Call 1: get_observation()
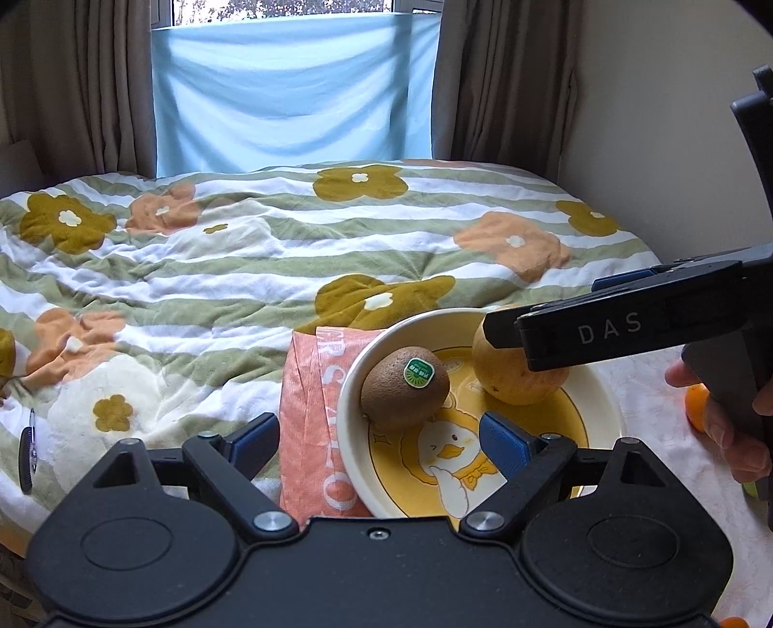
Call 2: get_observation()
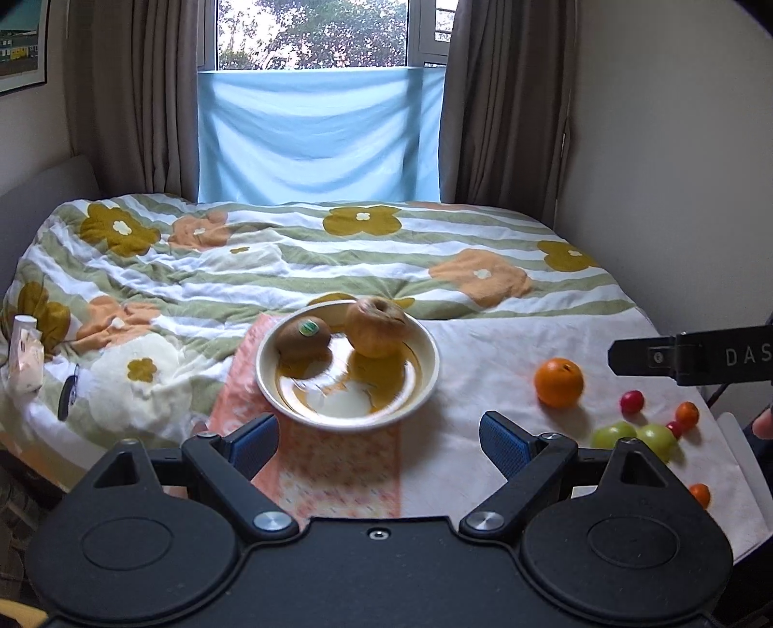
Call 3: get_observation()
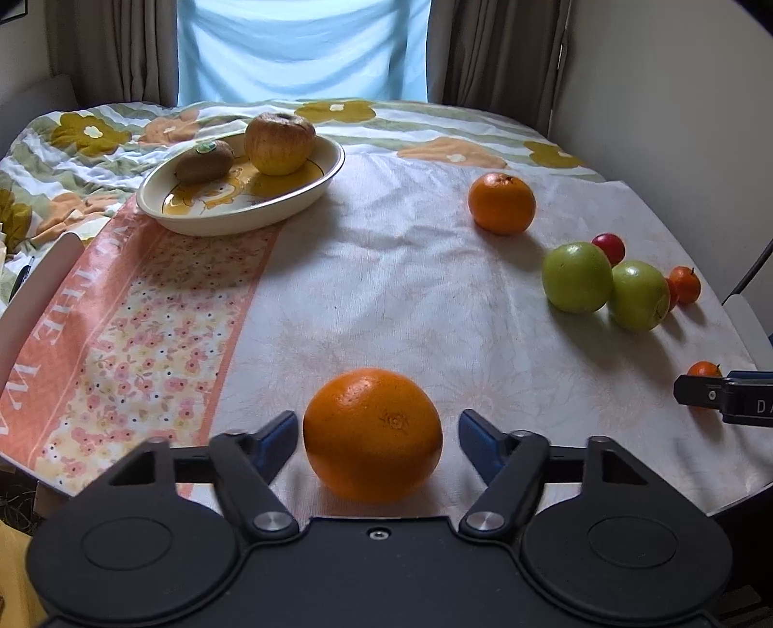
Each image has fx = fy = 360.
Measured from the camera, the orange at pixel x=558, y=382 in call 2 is thirty-five centimetres away.
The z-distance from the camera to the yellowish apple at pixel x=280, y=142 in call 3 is twenty-nine centimetres.
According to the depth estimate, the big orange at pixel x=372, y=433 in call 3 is twelve centimetres from the camera.
